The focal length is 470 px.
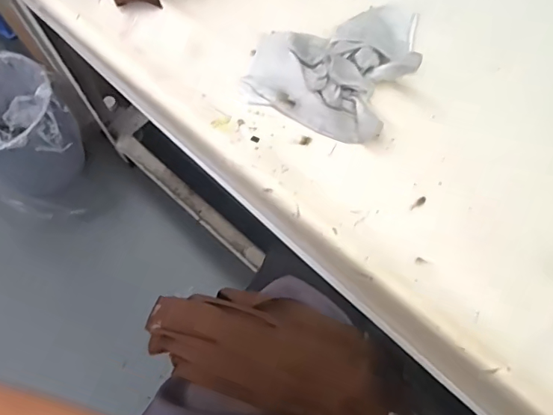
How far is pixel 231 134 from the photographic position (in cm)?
41.9

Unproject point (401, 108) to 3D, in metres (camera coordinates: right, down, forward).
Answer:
(0.115, -0.091, 0.430)

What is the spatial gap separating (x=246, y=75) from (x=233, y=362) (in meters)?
0.268

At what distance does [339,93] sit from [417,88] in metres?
0.082

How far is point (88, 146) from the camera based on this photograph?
4.052ft

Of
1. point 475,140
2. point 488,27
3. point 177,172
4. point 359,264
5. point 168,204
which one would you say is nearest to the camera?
point 359,264

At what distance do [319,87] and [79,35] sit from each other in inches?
10.35

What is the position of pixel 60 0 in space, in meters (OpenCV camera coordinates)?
(-0.230, -0.220, 0.496)

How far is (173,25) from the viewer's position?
18.76 inches

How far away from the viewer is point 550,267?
35.7 centimetres

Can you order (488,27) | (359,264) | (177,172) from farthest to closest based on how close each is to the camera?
(177,172) → (488,27) → (359,264)

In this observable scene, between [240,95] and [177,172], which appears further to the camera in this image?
[177,172]

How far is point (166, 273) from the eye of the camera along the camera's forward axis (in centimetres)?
143.2

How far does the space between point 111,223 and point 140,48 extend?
997 mm

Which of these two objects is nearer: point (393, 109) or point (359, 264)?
point (359, 264)

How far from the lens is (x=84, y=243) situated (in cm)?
140.6

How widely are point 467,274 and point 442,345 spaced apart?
0.057 meters

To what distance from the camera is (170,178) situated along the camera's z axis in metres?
1.139

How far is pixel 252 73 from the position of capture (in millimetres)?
442

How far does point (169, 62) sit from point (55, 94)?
2.416 feet

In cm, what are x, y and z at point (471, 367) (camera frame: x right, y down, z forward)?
(14.2, 11.6, 34.4)

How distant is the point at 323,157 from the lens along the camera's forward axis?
0.409m

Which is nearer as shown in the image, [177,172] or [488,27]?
[488,27]
